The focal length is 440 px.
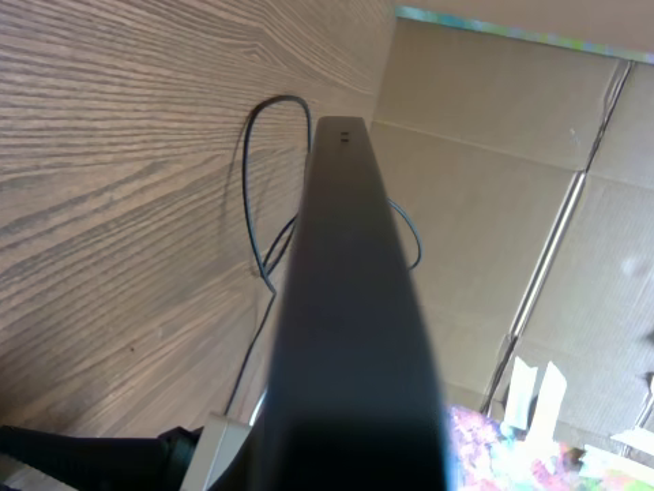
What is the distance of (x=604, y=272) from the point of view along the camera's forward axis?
3.024 feet

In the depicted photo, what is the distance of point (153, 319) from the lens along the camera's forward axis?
1.049ft

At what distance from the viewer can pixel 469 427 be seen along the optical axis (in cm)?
108.5

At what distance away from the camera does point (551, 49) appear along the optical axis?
0.852 meters

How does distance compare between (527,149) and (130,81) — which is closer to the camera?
(130,81)

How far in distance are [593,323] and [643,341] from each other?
0.100 m

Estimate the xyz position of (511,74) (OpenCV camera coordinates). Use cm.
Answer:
(36.1, -33.5, 87.8)

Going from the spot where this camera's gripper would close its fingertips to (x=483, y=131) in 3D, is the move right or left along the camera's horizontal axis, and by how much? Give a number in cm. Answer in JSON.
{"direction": "right", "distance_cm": 32.3}

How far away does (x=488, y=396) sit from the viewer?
1.053 meters

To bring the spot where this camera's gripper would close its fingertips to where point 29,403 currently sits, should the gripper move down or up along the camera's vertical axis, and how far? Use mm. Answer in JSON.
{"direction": "down", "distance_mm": 48}

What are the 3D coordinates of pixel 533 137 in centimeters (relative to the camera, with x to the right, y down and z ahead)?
(41.0, -21.6, 89.5)

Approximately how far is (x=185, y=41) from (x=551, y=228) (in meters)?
0.865

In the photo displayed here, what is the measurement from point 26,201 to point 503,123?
89.5 centimetres

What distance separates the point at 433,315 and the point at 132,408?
0.815m

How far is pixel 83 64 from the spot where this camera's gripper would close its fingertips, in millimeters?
187

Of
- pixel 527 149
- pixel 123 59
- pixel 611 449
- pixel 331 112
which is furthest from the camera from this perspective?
pixel 611 449

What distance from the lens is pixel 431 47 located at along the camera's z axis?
903 millimetres

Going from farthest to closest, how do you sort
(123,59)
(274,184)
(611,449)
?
(611,449) > (274,184) > (123,59)

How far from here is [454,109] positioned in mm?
920

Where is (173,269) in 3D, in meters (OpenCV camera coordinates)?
(-0.115, 0.018, 0.328)

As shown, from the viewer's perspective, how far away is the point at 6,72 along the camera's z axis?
163mm

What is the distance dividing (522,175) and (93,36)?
88.2cm

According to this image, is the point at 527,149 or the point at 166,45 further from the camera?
the point at 527,149

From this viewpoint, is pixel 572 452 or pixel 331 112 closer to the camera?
pixel 331 112

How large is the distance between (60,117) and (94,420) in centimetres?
19.8

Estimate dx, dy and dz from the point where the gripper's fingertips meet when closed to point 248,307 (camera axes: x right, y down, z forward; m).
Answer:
(-0.088, 0.039, 0.422)

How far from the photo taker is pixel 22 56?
167 mm
